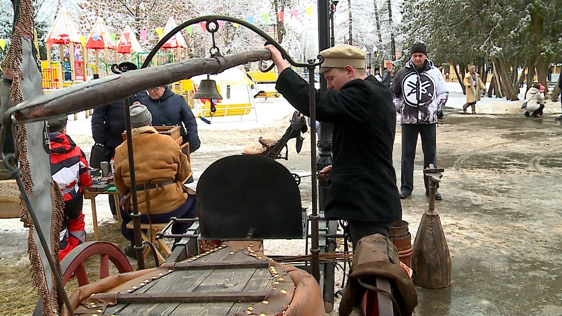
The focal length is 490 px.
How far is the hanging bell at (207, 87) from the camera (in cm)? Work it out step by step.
Endpoints: (193, 97), (222, 97)
Real size: about 28.5 cm
Size in the image = 222 - 193 = 29 px
Distance from the camera = focal length * real size / size in the image = 490 * 28.5 / 29 = 481.6 cm
